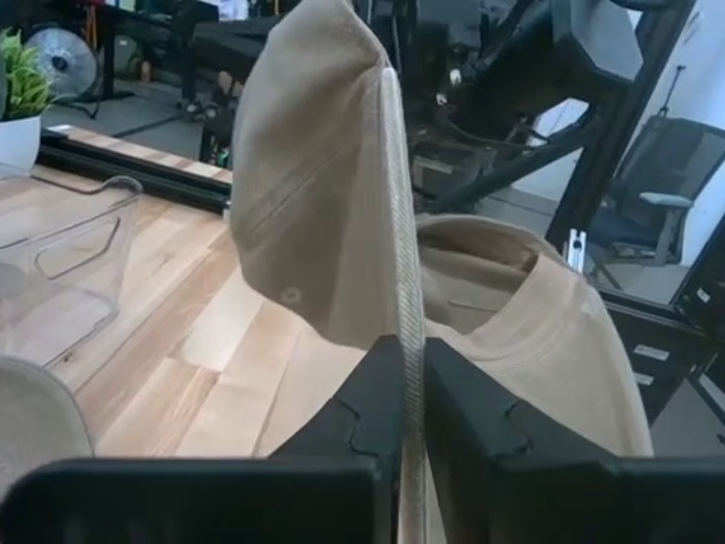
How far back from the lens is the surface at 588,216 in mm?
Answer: around 601 mm
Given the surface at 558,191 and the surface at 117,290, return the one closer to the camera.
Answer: the surface at 117,290
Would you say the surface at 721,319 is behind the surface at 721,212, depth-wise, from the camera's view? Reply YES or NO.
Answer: NO
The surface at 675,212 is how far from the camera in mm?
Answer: around 2495 mm
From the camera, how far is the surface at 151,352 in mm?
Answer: around 375 mm
